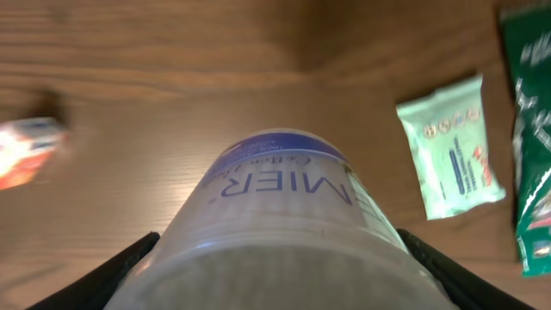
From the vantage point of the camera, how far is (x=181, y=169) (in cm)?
30.0

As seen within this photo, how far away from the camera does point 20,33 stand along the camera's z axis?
265 mm

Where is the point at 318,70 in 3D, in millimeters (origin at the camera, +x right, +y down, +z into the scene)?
(46, -84, 281)

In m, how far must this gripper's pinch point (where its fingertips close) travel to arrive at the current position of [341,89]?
0.23

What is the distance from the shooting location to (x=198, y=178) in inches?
11.92

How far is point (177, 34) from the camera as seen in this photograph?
26.9 cm

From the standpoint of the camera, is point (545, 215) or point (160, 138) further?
point (545, 215)

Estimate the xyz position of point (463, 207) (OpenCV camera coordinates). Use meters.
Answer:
(0.203, 0.057, 0.295)

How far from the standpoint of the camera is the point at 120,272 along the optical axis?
6.6 centimetres

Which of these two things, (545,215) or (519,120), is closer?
(519,120)

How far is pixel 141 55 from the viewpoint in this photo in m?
0.27

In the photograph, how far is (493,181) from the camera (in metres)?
0.29

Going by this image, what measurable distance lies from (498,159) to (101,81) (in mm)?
431

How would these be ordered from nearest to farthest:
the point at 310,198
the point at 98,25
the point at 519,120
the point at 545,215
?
the point at 310,198 < the point at 98,25 < the point at 519,120 < the point at 545,215

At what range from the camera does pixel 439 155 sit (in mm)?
286

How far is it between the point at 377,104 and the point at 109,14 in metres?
0.28

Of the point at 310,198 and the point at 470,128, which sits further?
the point at 470,128

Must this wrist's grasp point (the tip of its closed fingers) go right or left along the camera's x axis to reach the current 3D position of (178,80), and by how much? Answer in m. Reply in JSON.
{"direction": "left", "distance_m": 0.094}

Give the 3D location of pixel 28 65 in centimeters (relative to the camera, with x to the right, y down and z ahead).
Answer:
(-24.0, -8.6, 27.2)

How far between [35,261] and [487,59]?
543 mm

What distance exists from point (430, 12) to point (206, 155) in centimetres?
26.6

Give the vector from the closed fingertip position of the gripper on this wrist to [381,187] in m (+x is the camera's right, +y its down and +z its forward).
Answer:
(0.122, 0.003, 0.217)

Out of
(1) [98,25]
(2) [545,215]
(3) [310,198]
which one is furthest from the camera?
(2) [545,215]

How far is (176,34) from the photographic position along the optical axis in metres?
0.27

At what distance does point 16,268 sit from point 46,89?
214mm

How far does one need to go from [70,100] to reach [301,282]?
0.32m

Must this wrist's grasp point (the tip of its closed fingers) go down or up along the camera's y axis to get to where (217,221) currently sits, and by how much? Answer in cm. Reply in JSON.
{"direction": "up", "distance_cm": 2.1}
